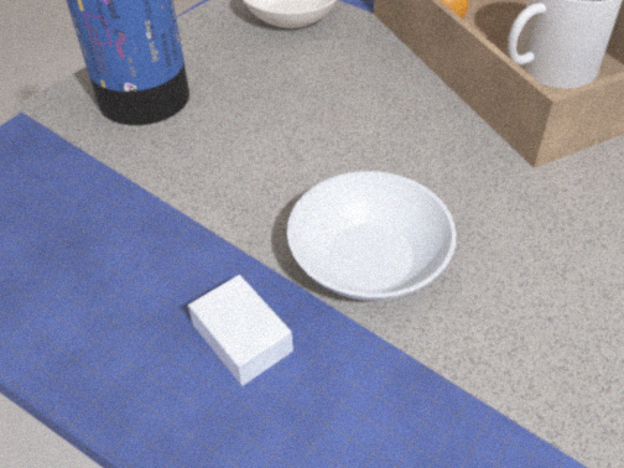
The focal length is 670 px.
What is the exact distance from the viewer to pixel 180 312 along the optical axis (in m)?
0.500

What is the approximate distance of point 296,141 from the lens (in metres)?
0.624

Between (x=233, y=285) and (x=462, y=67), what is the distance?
1.072 feet

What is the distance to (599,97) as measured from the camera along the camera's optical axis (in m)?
0.564

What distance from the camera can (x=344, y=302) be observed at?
501mm

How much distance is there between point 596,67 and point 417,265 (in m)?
0.324

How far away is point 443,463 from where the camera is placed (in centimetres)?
41.9

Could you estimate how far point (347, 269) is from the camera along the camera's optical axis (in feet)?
1.696

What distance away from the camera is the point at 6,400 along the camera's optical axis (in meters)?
1.322

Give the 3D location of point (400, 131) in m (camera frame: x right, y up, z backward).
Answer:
(0.085, 0.097, -0.632)

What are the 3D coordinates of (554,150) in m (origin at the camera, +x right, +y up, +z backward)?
(0.219, 0.075, -0.589)

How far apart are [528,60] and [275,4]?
0.306 m

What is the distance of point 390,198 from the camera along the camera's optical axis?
546mm

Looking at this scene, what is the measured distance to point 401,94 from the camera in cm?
67.1

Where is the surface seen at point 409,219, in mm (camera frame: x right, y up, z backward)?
(79, 11, -539)
